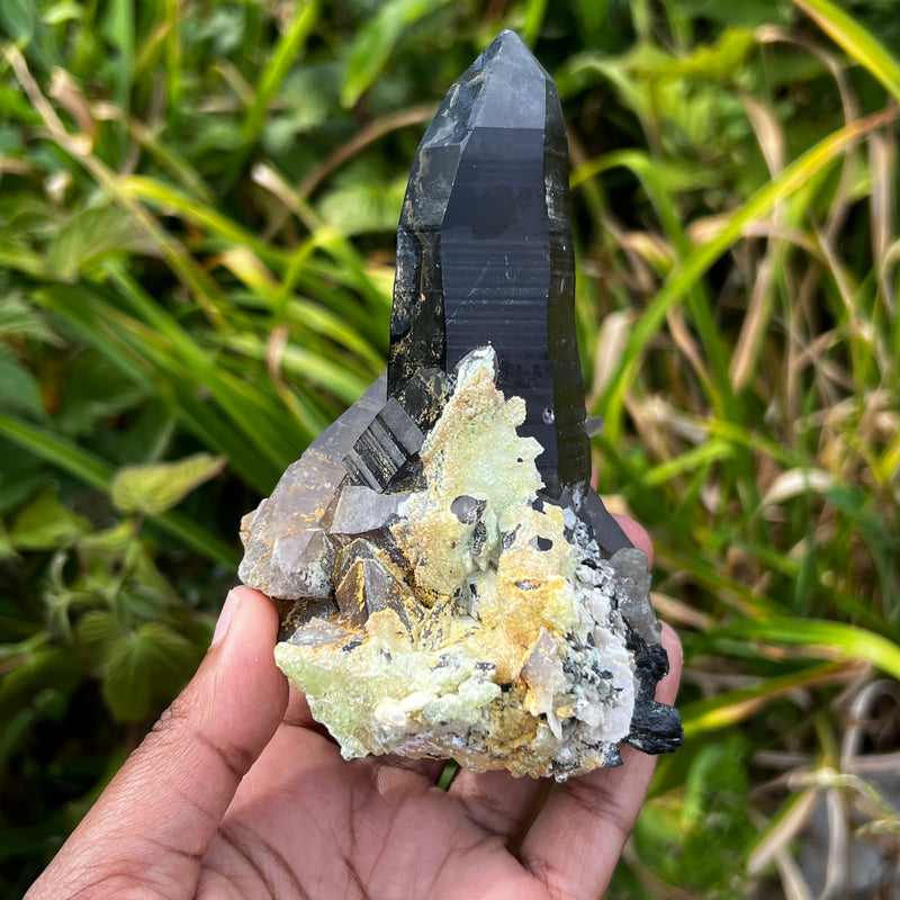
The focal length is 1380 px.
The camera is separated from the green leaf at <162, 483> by 52.1 centimeters.
